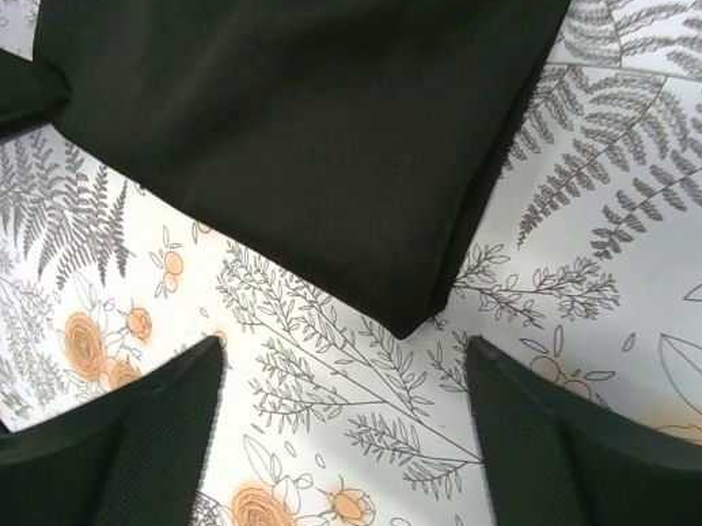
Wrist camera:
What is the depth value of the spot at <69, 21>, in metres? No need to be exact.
0.25 m.
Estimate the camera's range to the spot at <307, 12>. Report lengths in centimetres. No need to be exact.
18 cm.
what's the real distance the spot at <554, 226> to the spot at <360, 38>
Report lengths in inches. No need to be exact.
3 in.
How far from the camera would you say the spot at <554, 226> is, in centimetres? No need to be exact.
15 cm.
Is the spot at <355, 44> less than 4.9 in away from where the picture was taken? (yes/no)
No.
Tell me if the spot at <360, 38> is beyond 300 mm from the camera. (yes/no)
No.
